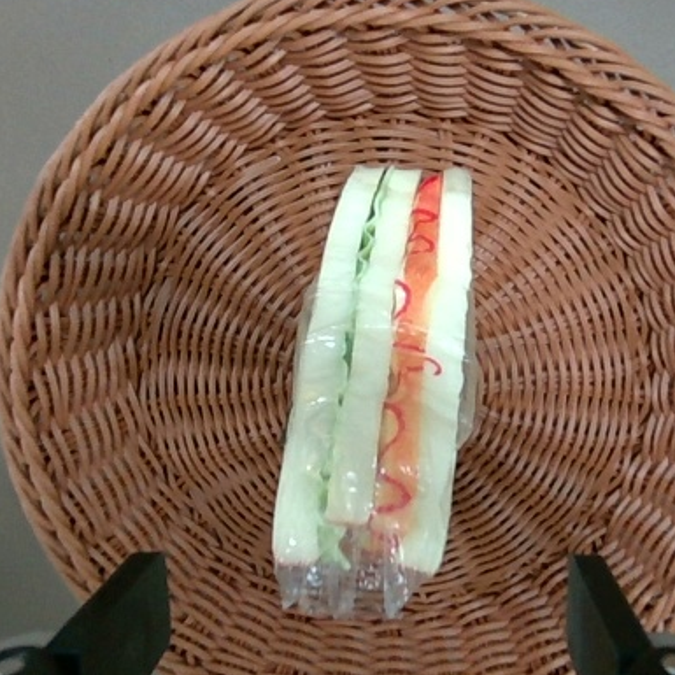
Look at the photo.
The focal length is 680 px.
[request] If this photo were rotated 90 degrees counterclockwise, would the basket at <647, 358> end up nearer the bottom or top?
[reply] top
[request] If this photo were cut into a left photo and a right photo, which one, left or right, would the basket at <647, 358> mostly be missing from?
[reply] left
